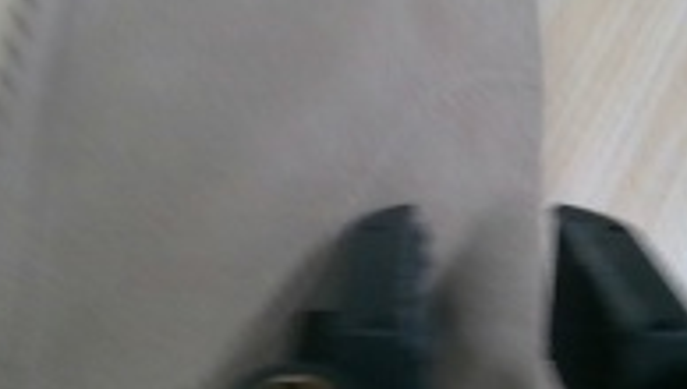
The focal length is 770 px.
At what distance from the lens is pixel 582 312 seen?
8.6 centimetres

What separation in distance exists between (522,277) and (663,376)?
0.182ft

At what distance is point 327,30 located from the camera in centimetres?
15.4

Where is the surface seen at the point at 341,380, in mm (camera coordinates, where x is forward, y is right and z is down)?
(72, 0, 17)

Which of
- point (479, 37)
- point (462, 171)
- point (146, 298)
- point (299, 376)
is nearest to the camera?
point (299, 376)

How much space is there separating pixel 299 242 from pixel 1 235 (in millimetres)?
43

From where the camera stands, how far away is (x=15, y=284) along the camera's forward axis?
109 mm

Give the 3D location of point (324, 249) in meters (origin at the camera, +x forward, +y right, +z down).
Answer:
(0.125, -0.003, 0.009)

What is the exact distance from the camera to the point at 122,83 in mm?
136

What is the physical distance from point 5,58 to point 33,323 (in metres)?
0.054

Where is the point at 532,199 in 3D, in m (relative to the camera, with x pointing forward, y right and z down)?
(0.140, 0.035, 0.001)

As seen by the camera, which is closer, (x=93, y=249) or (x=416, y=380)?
(x=416, y=380)

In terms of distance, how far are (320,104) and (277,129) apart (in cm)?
1.0

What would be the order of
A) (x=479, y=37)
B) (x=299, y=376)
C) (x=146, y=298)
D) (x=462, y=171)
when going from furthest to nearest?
(x=479, y=37)
(x=462, y=171)
(x=146, y=298)
(x=299, y=376)

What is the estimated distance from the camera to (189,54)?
0.143 m

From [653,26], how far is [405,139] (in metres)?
0.072

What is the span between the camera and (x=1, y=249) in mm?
112

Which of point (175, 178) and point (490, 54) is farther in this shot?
point (490, 54)

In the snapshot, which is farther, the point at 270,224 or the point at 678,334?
the point at 270,224

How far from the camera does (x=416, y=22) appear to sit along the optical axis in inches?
6.33

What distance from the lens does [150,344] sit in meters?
0.108

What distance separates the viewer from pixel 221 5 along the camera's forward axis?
15.3cm
